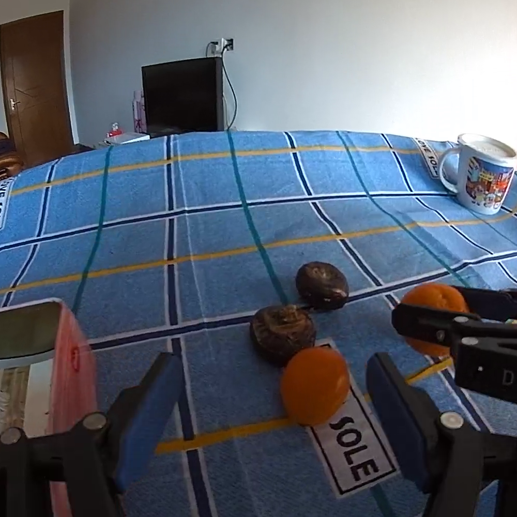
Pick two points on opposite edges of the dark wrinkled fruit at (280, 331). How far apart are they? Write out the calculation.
Actual span ≈ 3.8 cm
Endpoints: (254, 348), (308, 314)
Apparent span = √((308 - 254)² + (348 - 314)²) = 64 px
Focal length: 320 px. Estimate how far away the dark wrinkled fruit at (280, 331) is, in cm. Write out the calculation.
Depth = focal length · actual span / apparent span = 320 · 3.8 / 64 = 19.0 cm
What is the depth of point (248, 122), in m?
1.539
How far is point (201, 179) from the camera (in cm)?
33.9
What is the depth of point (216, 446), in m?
0.136
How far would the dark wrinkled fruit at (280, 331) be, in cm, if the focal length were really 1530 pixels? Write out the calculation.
Depth = focal length · actual span / apparent span = 1530 · 3.8 / 64 = 90.8 cm
